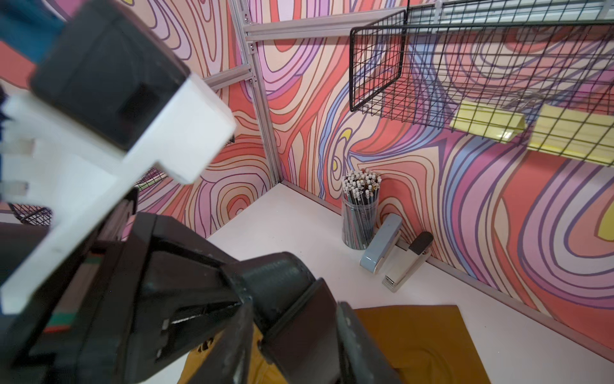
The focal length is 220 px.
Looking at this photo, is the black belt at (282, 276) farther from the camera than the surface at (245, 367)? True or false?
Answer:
true
